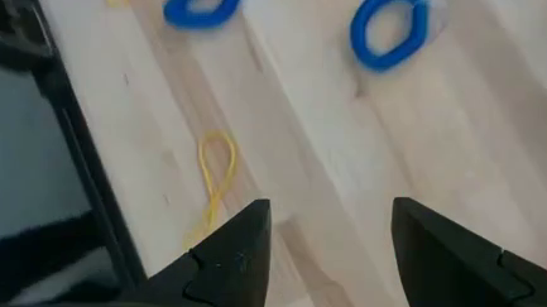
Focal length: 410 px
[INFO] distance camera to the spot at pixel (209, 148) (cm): 30
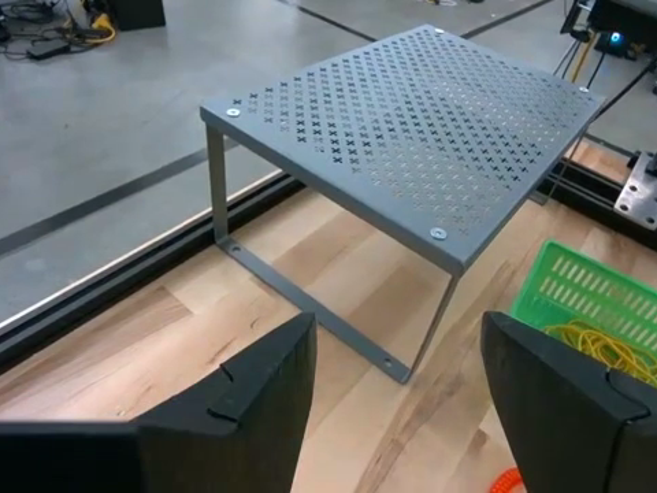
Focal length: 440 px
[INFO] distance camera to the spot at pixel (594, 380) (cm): 7
